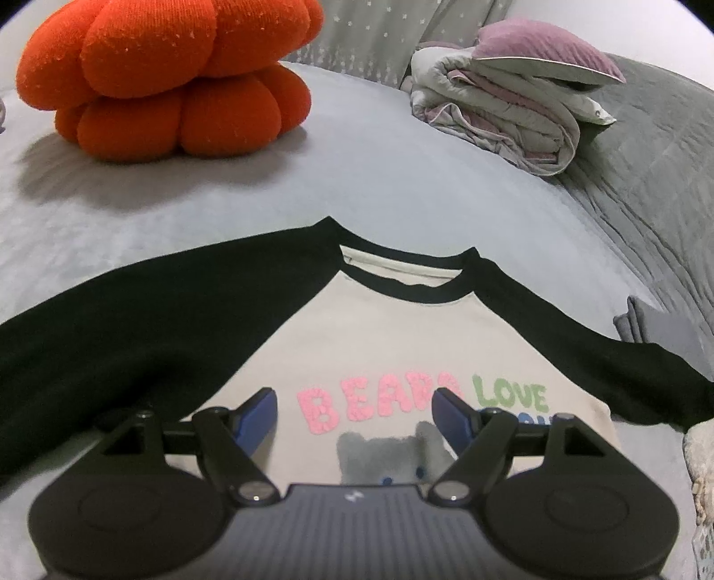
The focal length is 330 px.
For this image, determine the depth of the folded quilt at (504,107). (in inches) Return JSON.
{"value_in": 28.1}
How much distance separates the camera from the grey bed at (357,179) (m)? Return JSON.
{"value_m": 0.389}
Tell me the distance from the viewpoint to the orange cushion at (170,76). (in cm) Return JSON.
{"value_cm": 20.8}
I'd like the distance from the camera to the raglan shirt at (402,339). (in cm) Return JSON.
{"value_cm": 23.1}
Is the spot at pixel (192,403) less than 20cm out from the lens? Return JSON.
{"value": true}
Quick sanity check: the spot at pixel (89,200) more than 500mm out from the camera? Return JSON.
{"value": false}
